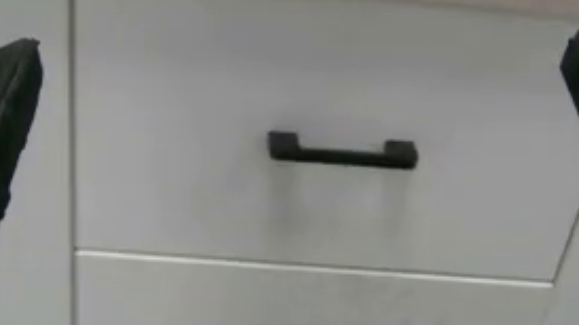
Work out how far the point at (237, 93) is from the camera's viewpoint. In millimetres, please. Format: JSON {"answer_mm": 464}
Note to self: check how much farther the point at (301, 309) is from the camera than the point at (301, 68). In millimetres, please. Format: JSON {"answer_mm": 94}
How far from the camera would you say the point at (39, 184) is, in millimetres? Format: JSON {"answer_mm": 481}
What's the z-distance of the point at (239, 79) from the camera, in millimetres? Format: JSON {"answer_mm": 459}
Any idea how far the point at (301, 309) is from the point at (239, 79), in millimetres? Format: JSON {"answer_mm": 199}
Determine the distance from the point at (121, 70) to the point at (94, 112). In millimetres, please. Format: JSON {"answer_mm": 37}
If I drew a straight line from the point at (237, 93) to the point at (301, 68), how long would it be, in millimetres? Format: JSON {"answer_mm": 46}
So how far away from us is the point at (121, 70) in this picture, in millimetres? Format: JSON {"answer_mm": 447}
